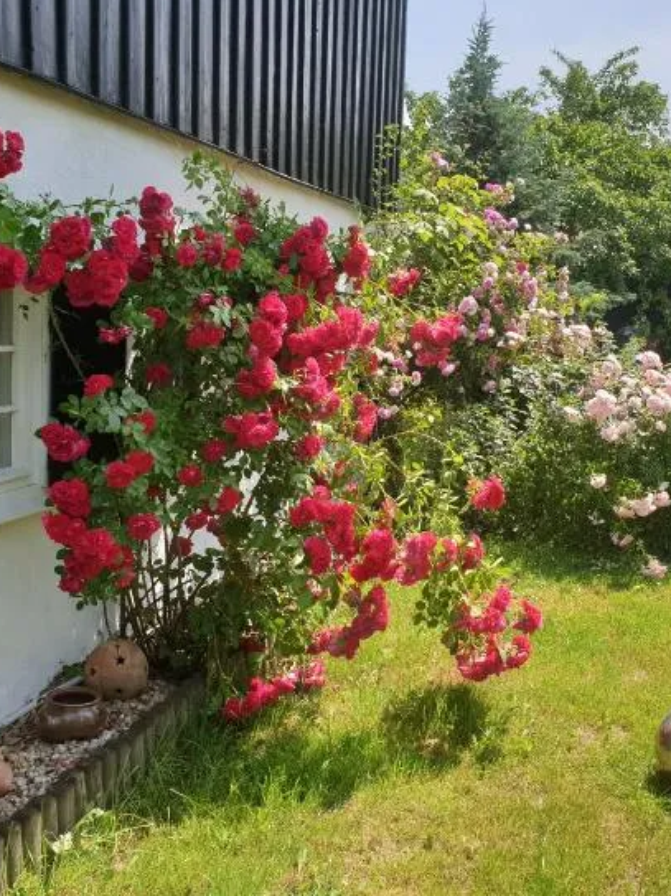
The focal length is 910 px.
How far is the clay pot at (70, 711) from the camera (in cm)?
358.2
